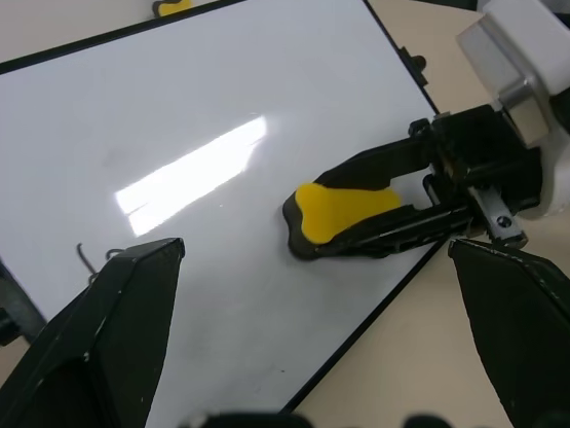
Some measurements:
Of point (125, 265) and point (88, 43), which is a longer way from the camera?
point (88, 43)
Please determine whether point (516, 23) is closer to the camera than point (468, 170). Reply YES or NO.
YES
Tell me whether point (416, 152) is closer to the camera than point (567, 285). Reply YES or NO.
NO
For this image, determine the depth of point (499, 285). In centimeters, please.
8.2
In the actual world, point (416, 152) is how far from point (125, 265)? In centimeters, please.
17.6
